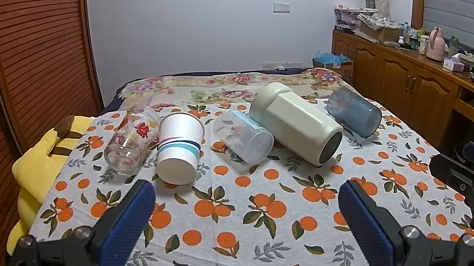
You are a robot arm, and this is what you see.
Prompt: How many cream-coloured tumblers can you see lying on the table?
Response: Just one.

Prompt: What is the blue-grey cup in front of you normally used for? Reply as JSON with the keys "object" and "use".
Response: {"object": "blue-grey cup", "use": "holding drinks"}

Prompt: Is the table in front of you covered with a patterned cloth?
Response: Yes, the table is covered with a patterned cloth.

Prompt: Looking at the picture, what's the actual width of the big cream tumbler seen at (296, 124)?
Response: Approximately 0.075 m.

